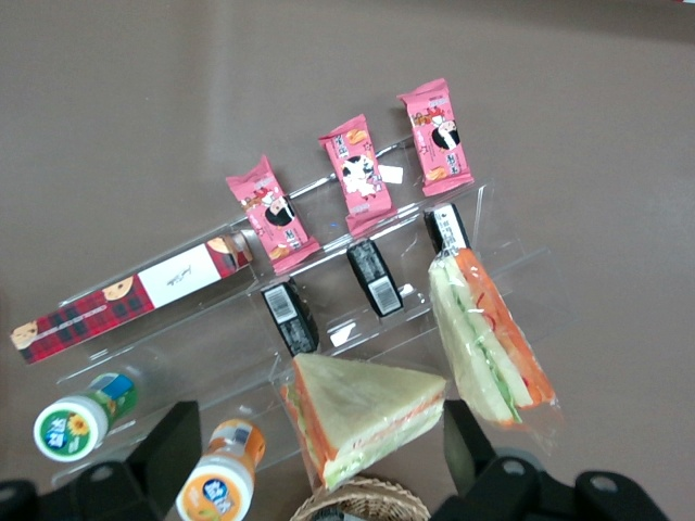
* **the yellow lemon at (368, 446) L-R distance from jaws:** Yellow lemon not visible.
